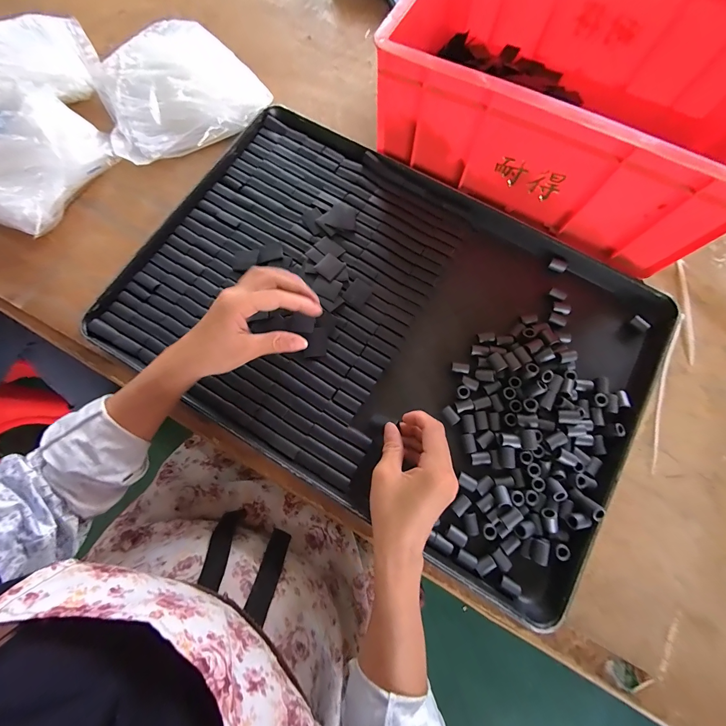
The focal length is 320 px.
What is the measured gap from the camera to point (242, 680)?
0.719ft

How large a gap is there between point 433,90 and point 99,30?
60.5 cm

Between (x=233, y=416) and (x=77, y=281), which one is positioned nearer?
(x=233, y=416)

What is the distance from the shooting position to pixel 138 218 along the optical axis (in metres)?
0.432

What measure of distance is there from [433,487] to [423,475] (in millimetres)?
12

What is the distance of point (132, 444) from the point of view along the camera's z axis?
31.5cm

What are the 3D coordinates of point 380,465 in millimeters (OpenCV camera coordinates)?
(16, 94, 298)

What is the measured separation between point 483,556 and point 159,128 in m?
0.656

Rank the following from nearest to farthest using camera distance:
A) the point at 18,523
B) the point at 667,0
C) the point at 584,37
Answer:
the point at 18,523, the point at 667,0, the point at 584,37

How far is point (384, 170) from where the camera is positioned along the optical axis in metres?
0.425

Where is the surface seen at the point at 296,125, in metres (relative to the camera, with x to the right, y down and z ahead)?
(-0.091, -0.325, 0.444)

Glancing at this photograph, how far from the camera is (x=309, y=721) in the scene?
0.233 m

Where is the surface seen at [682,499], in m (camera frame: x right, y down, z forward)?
(0.338, 0.144, 0.343)

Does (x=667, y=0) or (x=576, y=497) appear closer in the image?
(x=576, y=497)

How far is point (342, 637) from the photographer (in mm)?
379

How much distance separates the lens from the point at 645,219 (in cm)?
33.9

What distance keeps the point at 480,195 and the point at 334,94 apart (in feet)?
0.927

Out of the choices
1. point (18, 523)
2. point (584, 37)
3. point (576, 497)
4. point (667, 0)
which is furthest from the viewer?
point (584, 37)

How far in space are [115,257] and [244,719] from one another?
0.486m

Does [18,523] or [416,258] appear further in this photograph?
[416,258]

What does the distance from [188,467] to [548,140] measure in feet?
1.925

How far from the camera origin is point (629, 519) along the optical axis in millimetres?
339

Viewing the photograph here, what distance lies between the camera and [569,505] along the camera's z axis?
1.082 ft
